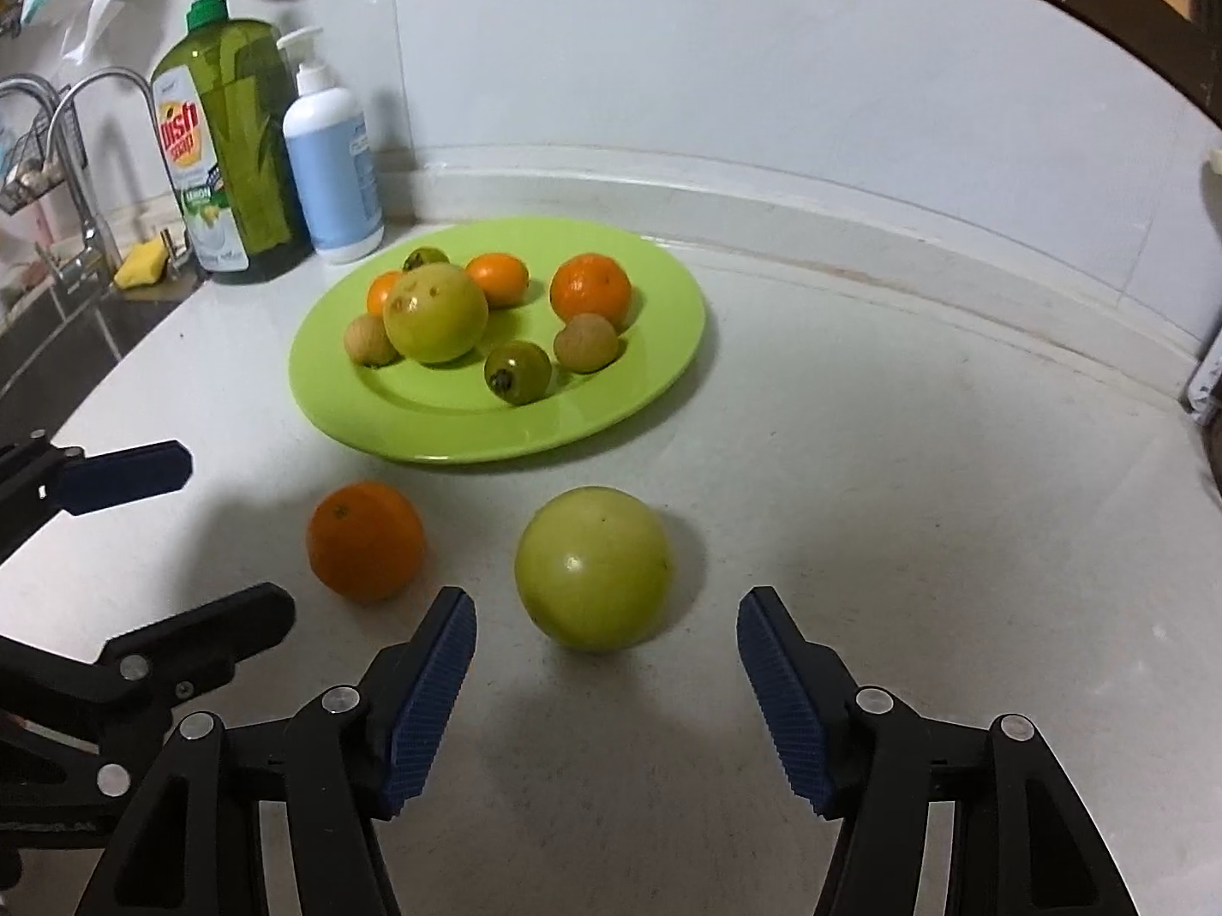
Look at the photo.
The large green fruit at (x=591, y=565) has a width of 4.4 cm.
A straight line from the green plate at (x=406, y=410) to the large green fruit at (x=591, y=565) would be 12.8 cm long.
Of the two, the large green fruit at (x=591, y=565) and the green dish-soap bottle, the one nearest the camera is the large green fruit.
